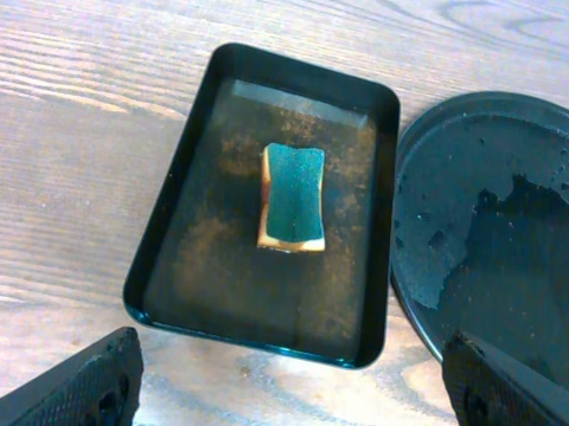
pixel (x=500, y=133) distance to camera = 0.43m
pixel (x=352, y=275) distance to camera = 0.33m
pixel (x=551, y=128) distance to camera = 0.45m
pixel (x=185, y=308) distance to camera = 0.30m
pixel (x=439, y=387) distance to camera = 0.31m
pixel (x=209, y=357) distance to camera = 0.29m
